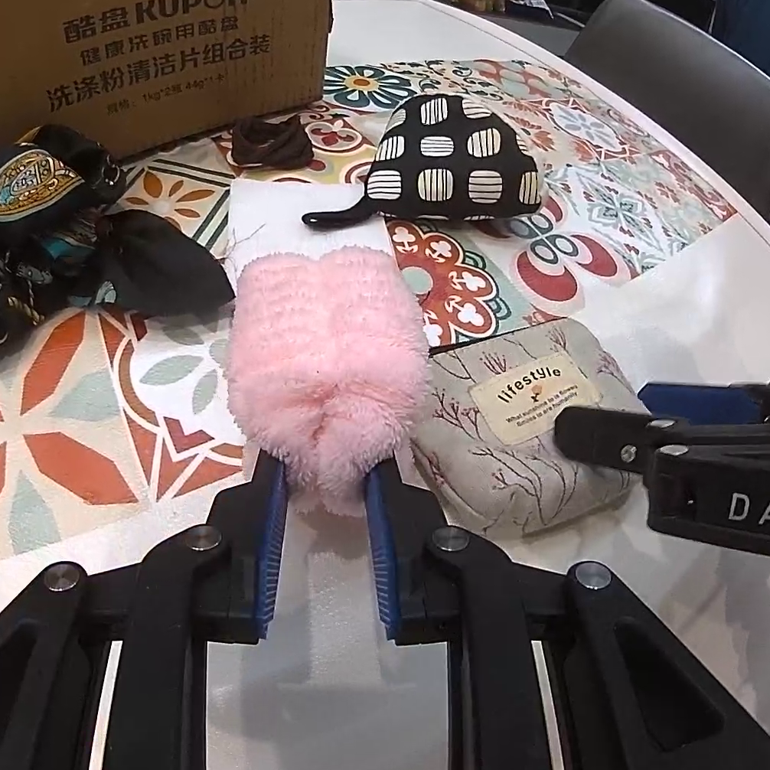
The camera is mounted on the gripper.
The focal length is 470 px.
To reach the brown scrunchie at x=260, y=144 from the image centre, should the gripper move away from or towards the image's left edge?

towards

Assuming they are the same real size, which would fill more of this camera's frame, the brown scrunchie or the pink fluffy roll?

the pink fluffy roll

Which direction of camera yaw, left or right, would bring the dark patterned cloth at x=30, y=240 closer to the middle of the image?

left

